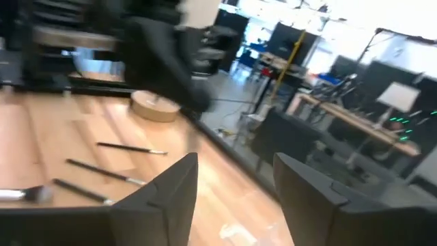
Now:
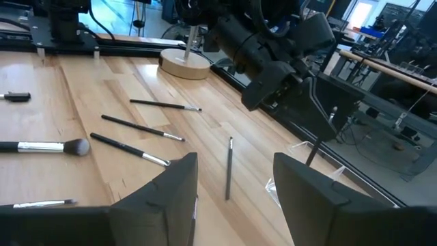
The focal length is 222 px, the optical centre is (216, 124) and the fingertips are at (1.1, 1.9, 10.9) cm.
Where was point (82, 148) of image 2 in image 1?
[43, 196]
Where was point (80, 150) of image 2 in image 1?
[40, 198]
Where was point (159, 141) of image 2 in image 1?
[122, 186]
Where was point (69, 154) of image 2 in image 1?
[29, 202]
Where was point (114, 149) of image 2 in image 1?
[76, 196]
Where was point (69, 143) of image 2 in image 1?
[30, 190]
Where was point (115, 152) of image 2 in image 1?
[78, 199]
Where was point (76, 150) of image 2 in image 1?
[35, 198]
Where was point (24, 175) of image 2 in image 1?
out of view
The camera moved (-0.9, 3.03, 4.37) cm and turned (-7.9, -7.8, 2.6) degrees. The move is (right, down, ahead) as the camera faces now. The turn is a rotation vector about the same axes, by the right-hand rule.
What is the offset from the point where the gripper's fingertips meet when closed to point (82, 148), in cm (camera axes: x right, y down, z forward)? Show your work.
In image 1: (43, 196)
Lens distortion: small
With the camera's turn undone = (43, 196) rotated by (7.9, 7.8, -2.6) degrees = (94, 165)
Disparity in y = 165 - 148 = 17 px
Pixels from centre = 165 - 124 = 41 px
Depth = (focal length * move down - pixels from centre * move ahead) / disparity = (222 * 3.03 - 41 * 4.37) / 17 = (672.66 - 179.17) / 17 = 493.49 / 17 = 29.0 cm
Right of the camera ~ -17.7 cm
Down from the camera ~ 3.2 cm
From the fingertips = (right, down, depth) - fingertips = (-17.7, 3.2, 29.0) - (1.1, 1.9, 10.9) = (-18.8, 1.3, 18.1) cm
Is that point where the fingertips would close? no
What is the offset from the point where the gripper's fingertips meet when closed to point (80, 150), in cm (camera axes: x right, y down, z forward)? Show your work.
In image 1: (40, 198)
Lens distortion: small
With the camera's turn undone = (40, 198) rotated by (7.9, 7.8, -2.6) degrees = (92, 167)
Disparity in y = 167 - 150 = 17 px
Pixels from centre = 167 - 124 = 43 px
Depth = (focal length * move down - pixels from centre * move ahead) / disparity = (222 * 3.03 - 43 * 4.37) / 17 = (672.66 - 187.91) / 17 = 484.75 / 17 = 28.5 cm
Right of the camera ~ -17.7 cm
Down from the camera ~ 3.4 cm
From the fingertips = (right, down, depth) - fingertips = (-17.7, 3.4, 28.5) - (1.1, 1.9, 10.9) = (-18.8, 1.5, 17.6) cm
Is that point where the fingertips would close? no
